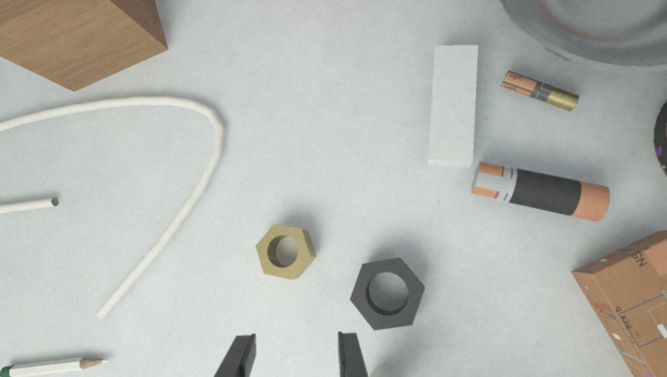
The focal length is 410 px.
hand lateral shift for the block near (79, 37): 6 inches to the left
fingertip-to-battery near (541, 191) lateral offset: 5 inches to the right
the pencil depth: 11 inches
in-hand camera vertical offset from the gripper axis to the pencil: 3 inches down
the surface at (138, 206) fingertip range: 8 inches
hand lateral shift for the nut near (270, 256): 1 inch to the left
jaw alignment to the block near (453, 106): 4 inches to the right and 4 inches up
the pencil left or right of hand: left
